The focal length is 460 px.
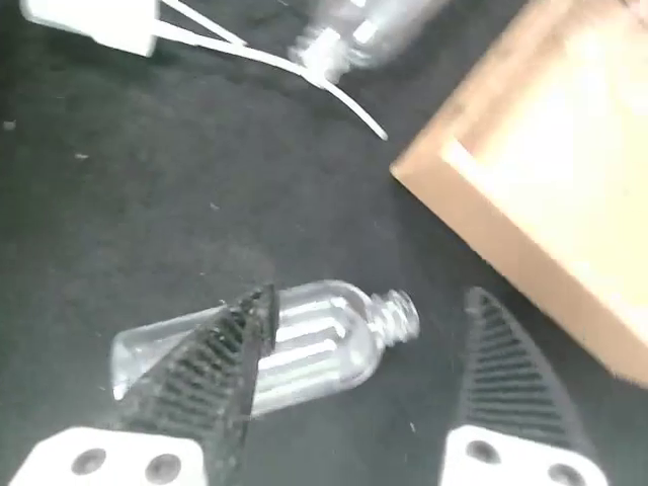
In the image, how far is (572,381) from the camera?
216 millimetres

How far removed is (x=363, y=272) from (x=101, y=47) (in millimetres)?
138

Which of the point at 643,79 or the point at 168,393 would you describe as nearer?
the point at 168,393

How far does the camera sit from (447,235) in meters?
0.204

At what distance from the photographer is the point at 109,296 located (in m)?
0.181

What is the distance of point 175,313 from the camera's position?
18.5 cm

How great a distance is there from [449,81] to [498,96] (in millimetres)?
24

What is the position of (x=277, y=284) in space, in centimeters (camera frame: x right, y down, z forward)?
(-1.7, 2.0, 19.2)

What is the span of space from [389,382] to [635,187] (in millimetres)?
150

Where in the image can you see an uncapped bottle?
(316,344)

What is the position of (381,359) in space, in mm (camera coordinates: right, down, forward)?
(27, 53, 200)

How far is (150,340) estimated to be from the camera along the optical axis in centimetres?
17.6

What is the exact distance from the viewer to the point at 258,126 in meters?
0.190

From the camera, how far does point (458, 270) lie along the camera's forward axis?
20.5 cm

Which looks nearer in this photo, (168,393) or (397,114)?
(168,393)

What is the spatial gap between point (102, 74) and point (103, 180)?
4.1cm

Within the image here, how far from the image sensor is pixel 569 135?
8.42 inches
